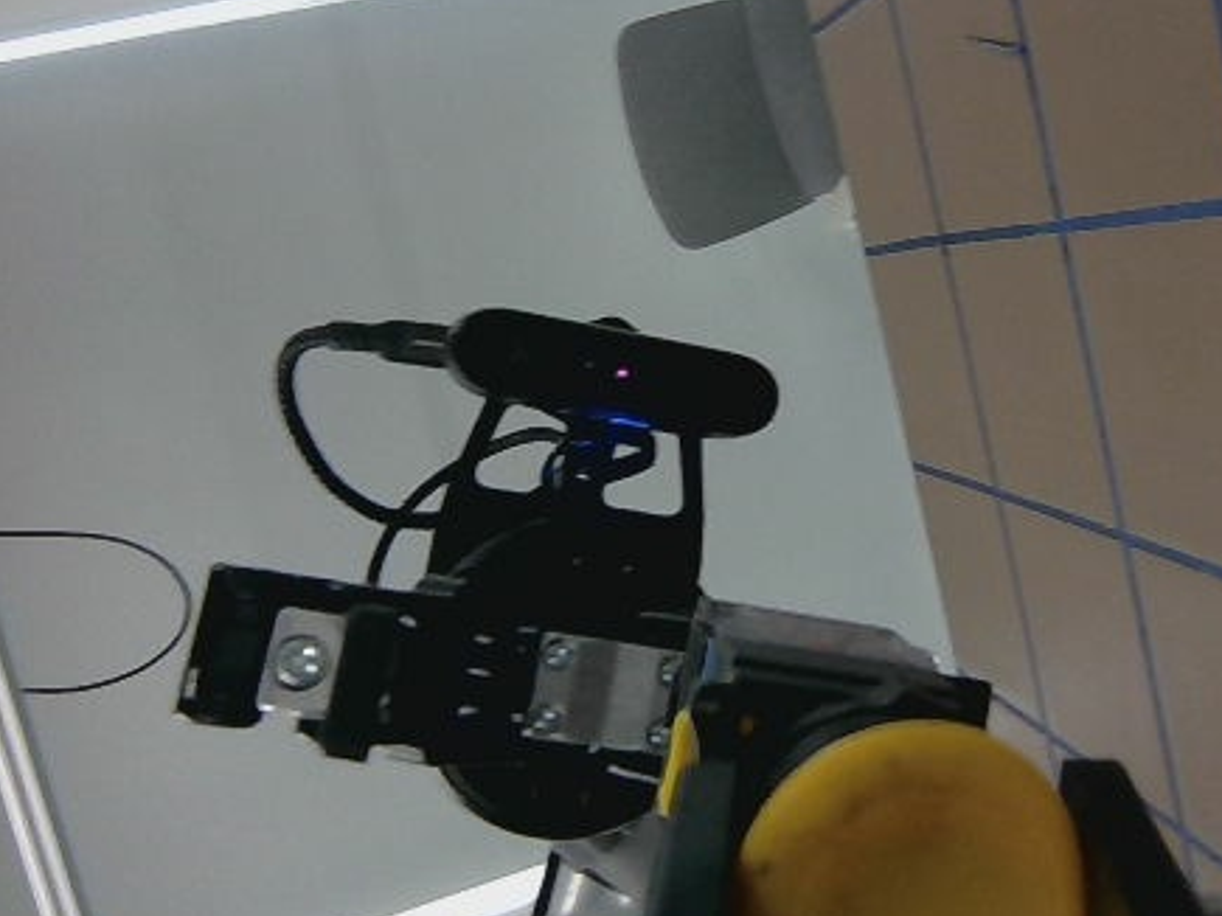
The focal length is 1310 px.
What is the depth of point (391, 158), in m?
2.318
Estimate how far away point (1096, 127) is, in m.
0.863
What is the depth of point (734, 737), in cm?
16.2
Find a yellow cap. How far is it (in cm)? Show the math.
Pixel: (905, 875)
Edges: (737, 883), (1080, 883)
Span in pixels = 1080 - 737 = 343 px
True span: about 3.5 cm
Distance = focal length * true span / span in pixels = 1310 * 3.5 / 343 = 13.4 cm
